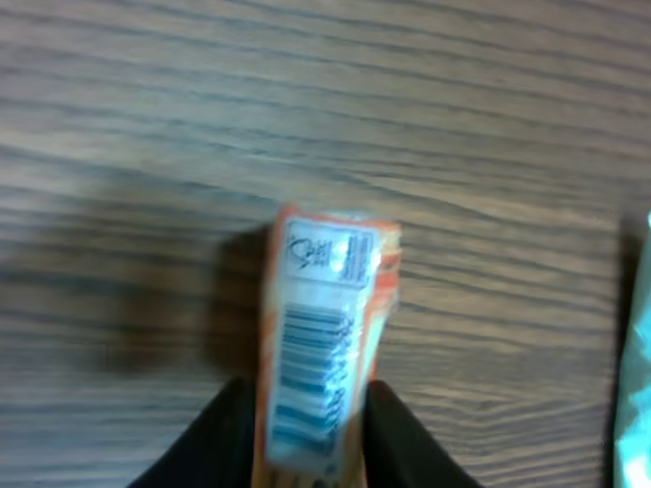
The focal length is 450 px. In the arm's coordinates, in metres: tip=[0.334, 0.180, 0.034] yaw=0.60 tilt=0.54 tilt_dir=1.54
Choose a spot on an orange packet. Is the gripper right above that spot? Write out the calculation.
Orange packet: pixel (330, 289)
Going straight down, the gripper lands at: (311, 402)
Offset right in the picture: about -0.003 m
Offset up in the picture: about 0.026 m
Picture right, in the arm's axes = (cos(yaw), sin(yaw)) = (cos(0.60), sin(0.60)) = (0.825, 0.565)
Picture up, in the arm's axes = (-sin(yaw), cos(yaw)) = (-0.565, 0.825)
Move = offset right * picture right + offset up * picture up = -0.003 * (0.825, 0.565) + 0.026 * (-0.565, 0.825) = (-0.017, 0.020) m
Goal = tip + move = (0.334, 0.180) + (-0.017, 0.020) = (0.317, 0.200) m
Distance to move = sqrt((-0.017)^2 + 0.020^2) = 0.026 m
Lined up (within 0.02 m)? 0.026 >= 0.02, so no
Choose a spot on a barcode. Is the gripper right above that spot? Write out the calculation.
Barcode: pixel (314, 350)
Going straight down, the gripper lands at: (311, 402)
Offset right in the picture: about -0.006 m
Offset up in the picture: about 0.016 m
Picture right, in the arm's axes = (cos(yaw), sin(yaw)) = (cos(0.60), sin(0.60)) = (0.825, 0.565)
Picture up, in the arm's axes = (-sin(yaw), cos(yaw)) = (-0.565, 0.825)
Move = offset right * picture right + offset up * picture up = -0.006 * (0.825, 0.565) + 0.016 * (-0.565, 0.825) = (-0.014, 0.010) m
Goal = tip + move = (0.334, 0.180) + (-0.014, 0.010) = (0.320, 0.190) m
Distance to move = sqrt((-0.014)^2 + 0.010^2) = 0.017 m
Lined up (within 0.02 m)? 0.017 < 0.02, so yes
